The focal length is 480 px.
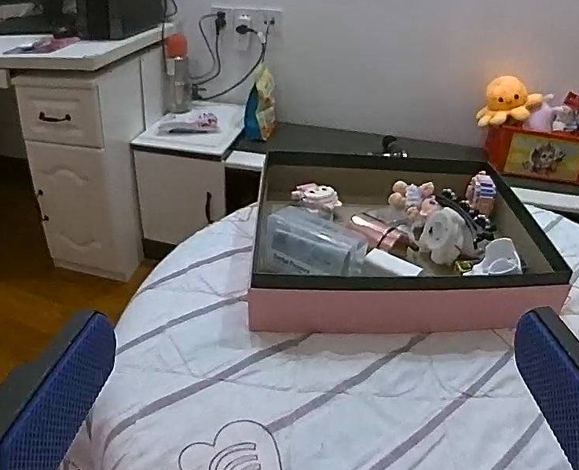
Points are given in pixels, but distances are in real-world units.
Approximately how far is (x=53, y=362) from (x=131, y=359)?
0.287m

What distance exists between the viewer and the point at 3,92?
1.830 m

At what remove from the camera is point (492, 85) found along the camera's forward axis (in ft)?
4.379

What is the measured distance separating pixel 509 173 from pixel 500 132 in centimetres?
13.3

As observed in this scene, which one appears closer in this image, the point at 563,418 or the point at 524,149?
the point at 563,418

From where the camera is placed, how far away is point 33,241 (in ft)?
5.375

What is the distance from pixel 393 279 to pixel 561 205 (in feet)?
3.621

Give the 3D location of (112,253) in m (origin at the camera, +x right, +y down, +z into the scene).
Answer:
(-0.549, 0.069, 1.442)

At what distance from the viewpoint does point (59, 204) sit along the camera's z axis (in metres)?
1.372

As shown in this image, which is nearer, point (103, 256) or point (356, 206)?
point (356, 206)

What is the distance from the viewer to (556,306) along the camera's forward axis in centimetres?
39.0

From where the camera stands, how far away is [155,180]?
143.2 centimetres

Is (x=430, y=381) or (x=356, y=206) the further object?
(x=356, y=206)

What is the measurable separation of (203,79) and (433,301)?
143.3cm

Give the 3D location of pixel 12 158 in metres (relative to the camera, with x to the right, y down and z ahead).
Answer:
(-1.322, -0.321, 2.014)

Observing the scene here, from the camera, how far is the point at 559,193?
4.229 feet

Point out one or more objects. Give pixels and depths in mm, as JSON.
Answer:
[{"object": "pink box", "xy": [405, 311], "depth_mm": 383}]

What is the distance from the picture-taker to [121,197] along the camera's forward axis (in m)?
1.396
